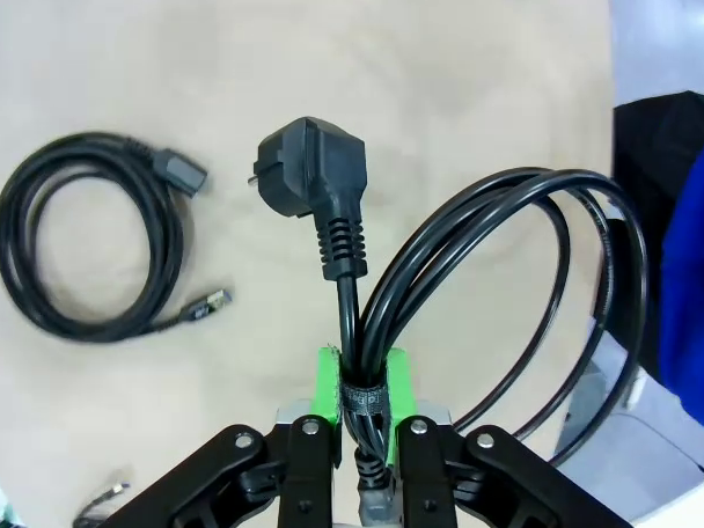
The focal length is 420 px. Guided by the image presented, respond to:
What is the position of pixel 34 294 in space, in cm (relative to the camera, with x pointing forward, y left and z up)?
(23.3, 22.2, -2.0)

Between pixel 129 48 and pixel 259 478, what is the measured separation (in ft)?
0.81

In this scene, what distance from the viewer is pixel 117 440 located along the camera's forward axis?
28.9cm

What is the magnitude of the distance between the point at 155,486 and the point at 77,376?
0.26 meters

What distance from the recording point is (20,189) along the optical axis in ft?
0.70

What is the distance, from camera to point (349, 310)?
0.434ft

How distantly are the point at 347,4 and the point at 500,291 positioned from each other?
220 millimetres

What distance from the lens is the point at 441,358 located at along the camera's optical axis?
0.30 meters

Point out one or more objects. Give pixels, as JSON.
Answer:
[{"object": "cable", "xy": [454, 243]}]

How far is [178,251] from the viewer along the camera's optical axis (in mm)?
240

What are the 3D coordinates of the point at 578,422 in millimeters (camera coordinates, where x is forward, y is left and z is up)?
(991, -632, -436)

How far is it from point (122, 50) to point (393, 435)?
0.26 m

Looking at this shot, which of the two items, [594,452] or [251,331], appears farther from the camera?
[594,452]

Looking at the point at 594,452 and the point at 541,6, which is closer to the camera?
the point at 541,6

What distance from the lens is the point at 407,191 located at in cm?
26.0

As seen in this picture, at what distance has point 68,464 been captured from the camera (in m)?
0.29

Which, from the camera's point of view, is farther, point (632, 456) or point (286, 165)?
point (632, 456)

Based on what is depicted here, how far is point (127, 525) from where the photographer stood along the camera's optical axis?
6.5cm
